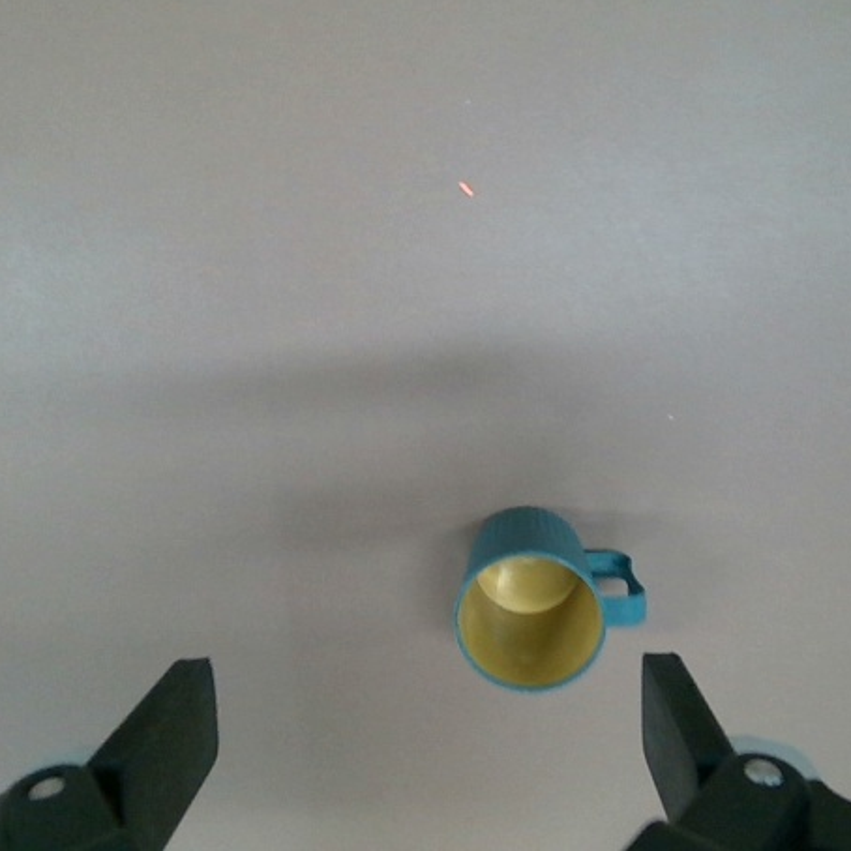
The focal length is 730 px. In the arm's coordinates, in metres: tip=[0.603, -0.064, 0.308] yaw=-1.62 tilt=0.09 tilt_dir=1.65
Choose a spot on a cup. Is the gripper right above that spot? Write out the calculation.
Cup: pixel (537, 615)
Where the gripper would land: (499, 434)
Offset right in the image ≈ 0.024 m
Offset up in the image ≈ -0.120 m
Image right, in the arm's axes = (cos(yaw), sin(yaw)) = (cos(-1.62), sin(-1.62)) = (-0.049, -0.999)
Image up, in the arm's axes = (-sin(yaw), cos(yaw)) = (0.999, -0.049)
Move = offset right × image right + offset up × image up = 0.024 × (-0.049, -0.999) + (-0.120) × (0.999, -0.049) = (-0.121, -0.018) m
Goal = tip + move = (0.603, -0.064) + (-0.121, -0.018) = (0.482, -0.082) m
Length of the move = √((-0.121)² + (-0.018)²) = 0.122 m
Lined up (within 0.02 m)? 0.122 ≥ 0.02, so no
